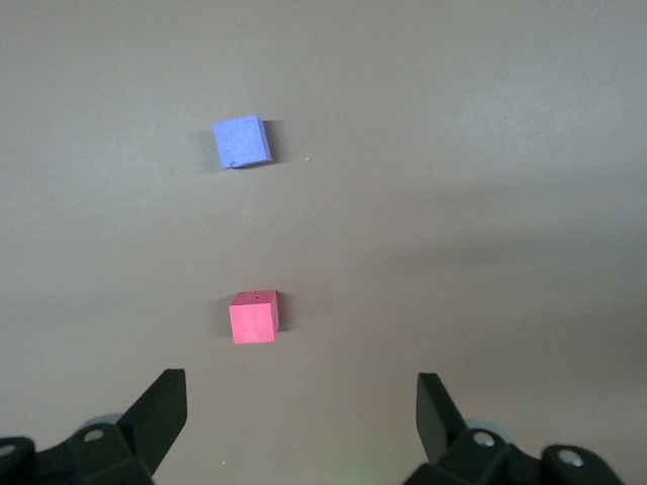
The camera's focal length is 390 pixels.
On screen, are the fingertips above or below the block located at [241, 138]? below
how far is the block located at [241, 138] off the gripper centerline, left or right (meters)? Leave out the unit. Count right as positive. -0.103
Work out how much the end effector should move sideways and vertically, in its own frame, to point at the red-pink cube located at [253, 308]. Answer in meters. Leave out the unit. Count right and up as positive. [-0.095, -0.060]
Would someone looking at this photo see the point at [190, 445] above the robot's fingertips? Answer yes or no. no
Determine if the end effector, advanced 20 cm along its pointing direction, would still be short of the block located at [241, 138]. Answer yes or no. yes
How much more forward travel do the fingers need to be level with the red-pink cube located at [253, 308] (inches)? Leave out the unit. 15.4
